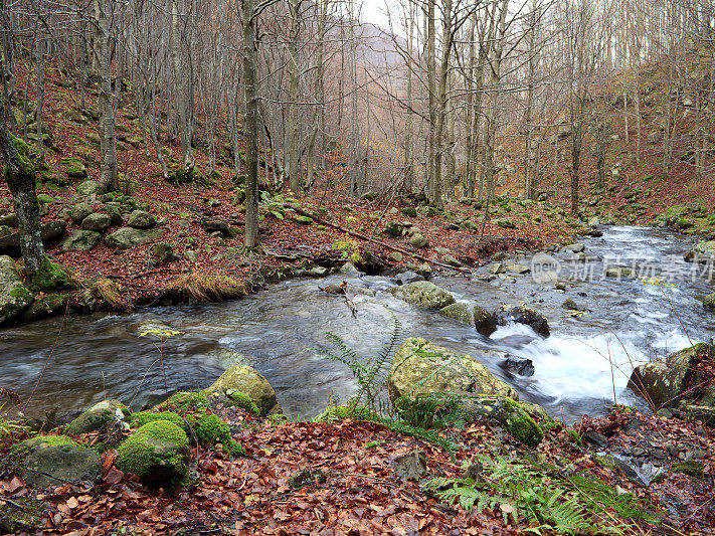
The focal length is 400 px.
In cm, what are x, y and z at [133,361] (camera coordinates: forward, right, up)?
(634, -363, -151)

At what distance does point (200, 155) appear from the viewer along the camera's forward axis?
2388 centimetres

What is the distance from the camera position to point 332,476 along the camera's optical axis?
312 centimetres

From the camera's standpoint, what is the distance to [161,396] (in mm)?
5263

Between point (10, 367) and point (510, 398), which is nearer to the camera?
point (510, 398)

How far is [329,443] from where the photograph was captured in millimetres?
3719

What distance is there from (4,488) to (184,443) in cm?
108

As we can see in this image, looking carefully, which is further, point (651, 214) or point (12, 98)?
point (651, 214)

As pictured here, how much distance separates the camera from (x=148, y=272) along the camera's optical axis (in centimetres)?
964

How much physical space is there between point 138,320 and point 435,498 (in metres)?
7.31

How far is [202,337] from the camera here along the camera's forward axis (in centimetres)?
746

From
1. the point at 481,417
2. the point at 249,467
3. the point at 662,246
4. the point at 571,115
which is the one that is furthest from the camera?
the point at 571,115

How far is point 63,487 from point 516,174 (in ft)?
151

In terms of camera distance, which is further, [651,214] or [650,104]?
[650,104]

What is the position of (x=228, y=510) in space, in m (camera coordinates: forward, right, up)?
(2.71, -0.89, -1.67)

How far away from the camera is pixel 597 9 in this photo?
33.3 metres

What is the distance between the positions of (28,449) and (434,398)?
3.44m

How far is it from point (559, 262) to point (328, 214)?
29.1ft

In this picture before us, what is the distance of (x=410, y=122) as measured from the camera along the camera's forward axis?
2825cm

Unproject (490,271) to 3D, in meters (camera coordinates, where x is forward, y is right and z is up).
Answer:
(13.10, 4.37, -0.10)

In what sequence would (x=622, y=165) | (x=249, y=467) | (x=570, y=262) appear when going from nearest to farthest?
(x=249, y=467) → (x=570, y=262) → (x=622, y=165)

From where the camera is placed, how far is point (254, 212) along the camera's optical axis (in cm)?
1092

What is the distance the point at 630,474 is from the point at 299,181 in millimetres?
18679
